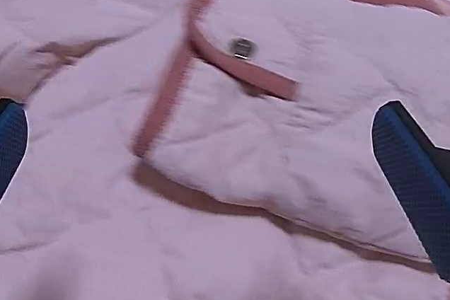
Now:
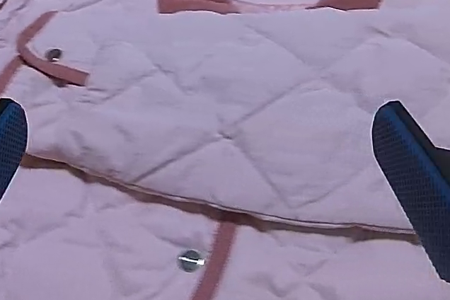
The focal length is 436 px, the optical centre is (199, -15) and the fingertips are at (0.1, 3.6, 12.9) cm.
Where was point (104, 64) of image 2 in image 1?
[316, 70]
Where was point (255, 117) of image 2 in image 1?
out of view
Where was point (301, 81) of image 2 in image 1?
out of view
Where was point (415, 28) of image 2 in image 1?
out of view
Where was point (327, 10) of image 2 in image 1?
out of view
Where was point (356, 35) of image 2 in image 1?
out of view
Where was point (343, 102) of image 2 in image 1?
out of view
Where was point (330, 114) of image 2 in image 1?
out of view
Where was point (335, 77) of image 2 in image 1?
out of view
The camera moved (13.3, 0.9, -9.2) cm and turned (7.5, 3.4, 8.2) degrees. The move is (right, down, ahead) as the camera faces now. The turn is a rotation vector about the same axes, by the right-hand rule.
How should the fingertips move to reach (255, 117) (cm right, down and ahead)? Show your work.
Match in image 1: out of view, so can't triangulate
Depth ≈ 26.8 cm
Right of the camera ≈ 3.6 cm
Down from the camera ≈ 8.4 cm
From the fingertips = (right, down, depth) - fingertips = (3.6, 8.4, 26.8) - (0.1, 3.6, 12.9) = (3.5, 4.8, 13.9) cm
Is that point where the fingertips would close? no
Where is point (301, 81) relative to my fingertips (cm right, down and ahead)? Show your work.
Match in image 1: out of view, so can't triangulate
Depth ≈ 28.5 cm
Right of the camera ≈ 6.9 cm
Down from the camera ≈ 6.5 cm
From the fingertips = (right, down, depth) - fingertips = (6.9, 6.5, 28.5) - (0.1, 3.6, 12.9) = (6.8, 2.9, 15.6) cm
Is that point where the fingertips would close? no
